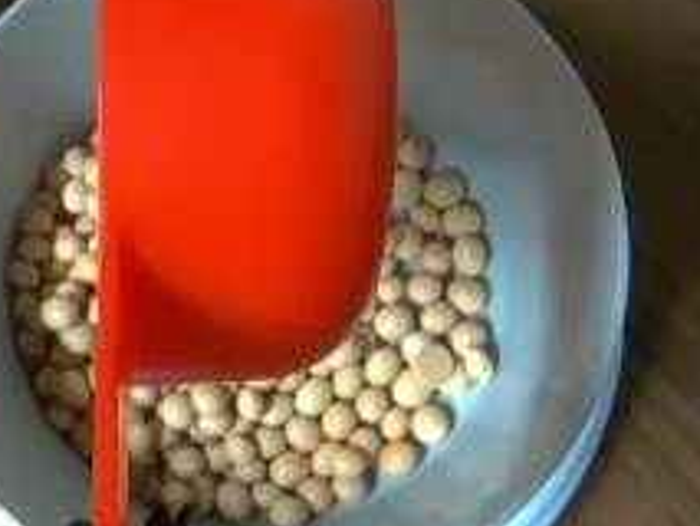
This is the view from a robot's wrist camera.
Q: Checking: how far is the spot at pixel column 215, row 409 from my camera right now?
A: 20 cm
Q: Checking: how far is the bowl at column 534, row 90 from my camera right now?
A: 19 cm
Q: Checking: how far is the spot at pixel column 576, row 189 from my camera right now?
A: 18 cm
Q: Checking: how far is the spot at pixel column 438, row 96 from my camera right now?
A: 21 cm
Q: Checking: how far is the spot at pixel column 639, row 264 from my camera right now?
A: 26 cm
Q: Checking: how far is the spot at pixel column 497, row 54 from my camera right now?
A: 19 cm
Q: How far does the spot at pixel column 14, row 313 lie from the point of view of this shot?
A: 20 cm
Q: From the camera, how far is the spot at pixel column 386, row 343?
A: 21 cm
